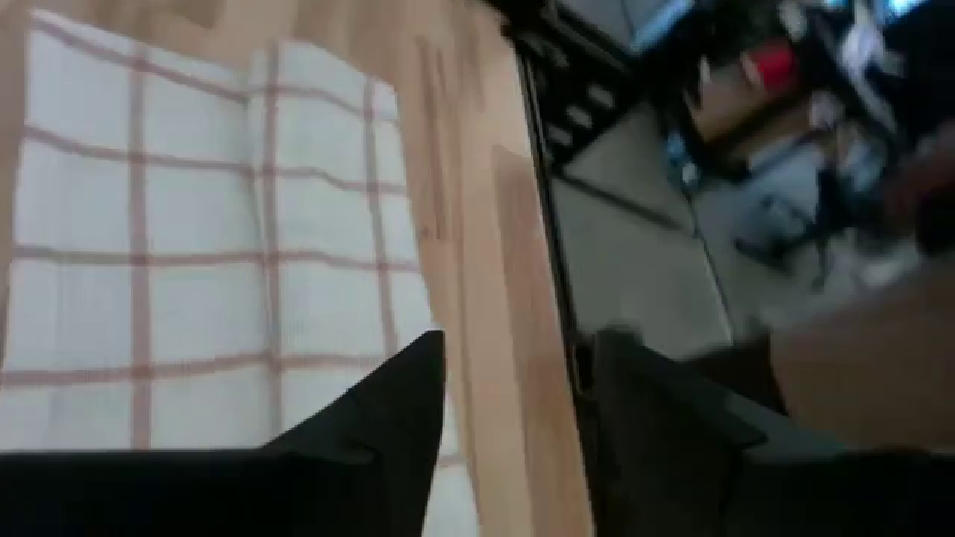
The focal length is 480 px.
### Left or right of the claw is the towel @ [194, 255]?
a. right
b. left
b

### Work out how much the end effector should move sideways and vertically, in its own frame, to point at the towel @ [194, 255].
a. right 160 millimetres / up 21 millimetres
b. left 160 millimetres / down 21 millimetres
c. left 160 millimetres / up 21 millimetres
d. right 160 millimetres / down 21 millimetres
b

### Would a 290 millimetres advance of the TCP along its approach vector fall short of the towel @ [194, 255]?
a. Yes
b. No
b

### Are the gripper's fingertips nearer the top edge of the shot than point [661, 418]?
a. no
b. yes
b

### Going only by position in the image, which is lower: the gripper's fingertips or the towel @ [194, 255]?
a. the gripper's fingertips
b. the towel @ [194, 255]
a

